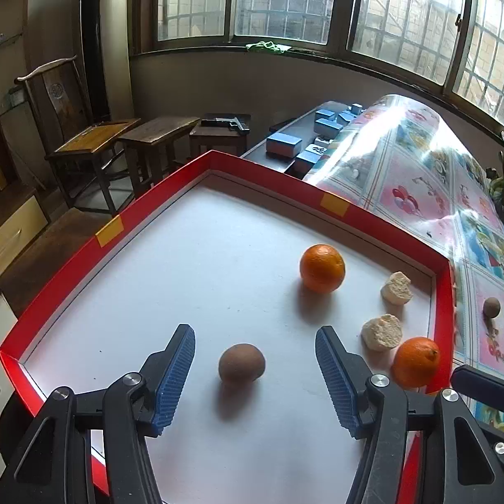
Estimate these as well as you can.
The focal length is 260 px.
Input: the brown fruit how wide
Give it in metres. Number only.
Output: 0.024
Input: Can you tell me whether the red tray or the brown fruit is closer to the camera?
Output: brown fruit
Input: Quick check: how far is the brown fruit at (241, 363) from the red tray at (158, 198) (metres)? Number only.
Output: 0.153
